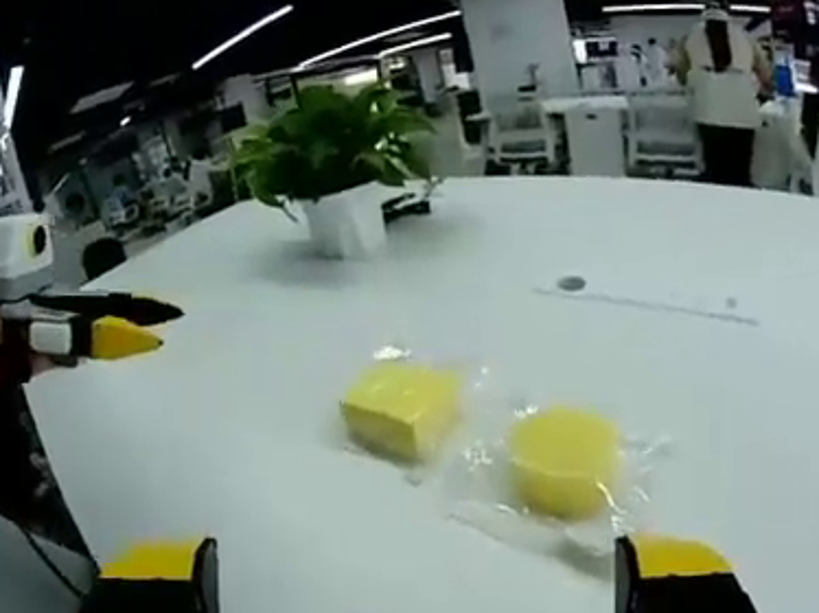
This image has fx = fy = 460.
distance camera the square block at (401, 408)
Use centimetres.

37.9 centimetres

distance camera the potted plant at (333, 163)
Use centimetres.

75.5 centimetres

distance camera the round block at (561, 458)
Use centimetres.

29.8 centimetres

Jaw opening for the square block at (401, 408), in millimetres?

101 millimetres

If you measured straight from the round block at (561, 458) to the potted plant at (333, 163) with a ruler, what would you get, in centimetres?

64.7 centimetres

